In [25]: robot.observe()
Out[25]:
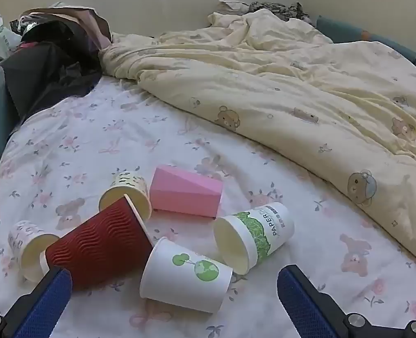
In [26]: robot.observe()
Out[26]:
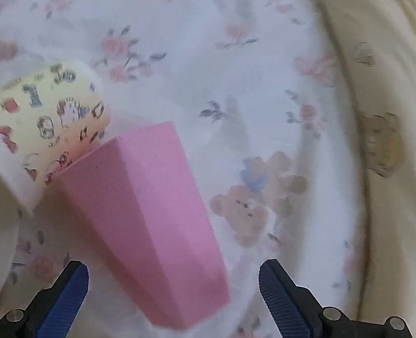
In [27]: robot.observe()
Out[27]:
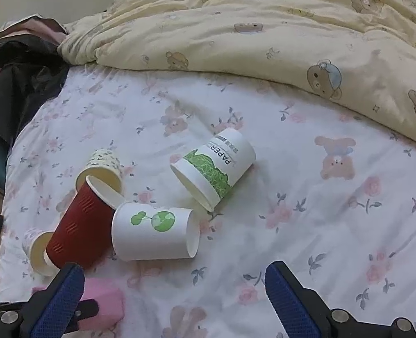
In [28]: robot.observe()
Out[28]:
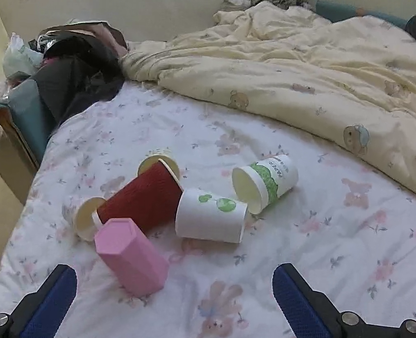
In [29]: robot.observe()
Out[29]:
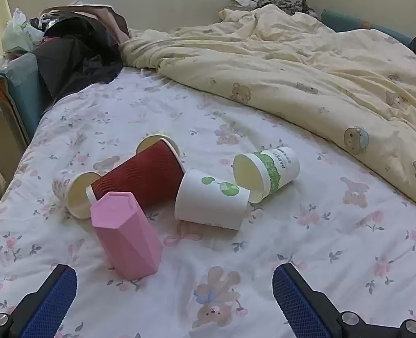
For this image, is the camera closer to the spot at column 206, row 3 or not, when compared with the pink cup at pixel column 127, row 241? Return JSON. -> {"estimate": false}
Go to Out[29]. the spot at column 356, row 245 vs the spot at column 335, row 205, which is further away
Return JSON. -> {"estimate": "spot at column 335, row 205"}
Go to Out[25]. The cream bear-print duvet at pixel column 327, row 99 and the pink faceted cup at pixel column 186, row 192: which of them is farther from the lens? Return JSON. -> {"estimate": "cream bear-print duvet"}
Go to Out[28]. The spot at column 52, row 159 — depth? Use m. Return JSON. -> {"estimate_m": 0.55}
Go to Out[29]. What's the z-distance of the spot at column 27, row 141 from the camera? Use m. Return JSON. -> {"estimate_m": 0.56}
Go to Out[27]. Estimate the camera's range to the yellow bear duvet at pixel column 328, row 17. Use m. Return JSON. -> {"estimate_m": 0.36}
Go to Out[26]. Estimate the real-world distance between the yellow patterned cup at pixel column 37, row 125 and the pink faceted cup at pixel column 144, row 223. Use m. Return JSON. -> {"estimate_m": 0.06}
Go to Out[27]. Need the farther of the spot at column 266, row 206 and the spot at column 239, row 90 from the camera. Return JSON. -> {"estimate": "spot at column 239, row 90"}
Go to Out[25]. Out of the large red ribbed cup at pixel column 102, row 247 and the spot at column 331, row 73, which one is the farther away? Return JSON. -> {"estimate": "spot at column 331, row 73"}
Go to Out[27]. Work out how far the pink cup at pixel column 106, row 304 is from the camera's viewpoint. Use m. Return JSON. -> {"estimate_m": 0.23}
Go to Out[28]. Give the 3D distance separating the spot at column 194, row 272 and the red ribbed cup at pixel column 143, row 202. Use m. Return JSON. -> {"estimate_m": 0.11}
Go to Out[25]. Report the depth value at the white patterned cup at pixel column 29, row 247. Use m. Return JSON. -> {"estimate_m": 0.23}
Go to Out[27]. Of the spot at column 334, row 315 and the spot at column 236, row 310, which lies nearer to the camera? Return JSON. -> {"estimate": "spot at column 334, row 315"}
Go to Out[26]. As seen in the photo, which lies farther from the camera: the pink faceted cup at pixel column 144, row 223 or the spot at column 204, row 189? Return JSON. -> {"estimate": "spot at column 204, row 189"}
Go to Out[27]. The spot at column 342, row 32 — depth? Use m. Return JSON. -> {"estimate_m": 0.32}
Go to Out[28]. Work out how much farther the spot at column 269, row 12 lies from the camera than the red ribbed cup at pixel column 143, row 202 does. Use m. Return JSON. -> {"estimate_m": 0.71}
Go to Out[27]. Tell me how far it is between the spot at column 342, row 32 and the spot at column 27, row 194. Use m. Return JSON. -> {"estimate_m": 0.68}
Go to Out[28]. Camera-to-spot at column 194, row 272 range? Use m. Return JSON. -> {"estimate_m": 0.30}
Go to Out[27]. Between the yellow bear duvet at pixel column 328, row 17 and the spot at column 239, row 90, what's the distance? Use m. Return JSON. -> {"estimate_m": 0.23}
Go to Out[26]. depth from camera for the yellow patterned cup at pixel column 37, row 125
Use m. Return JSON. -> {"estimate_m": 0.09}
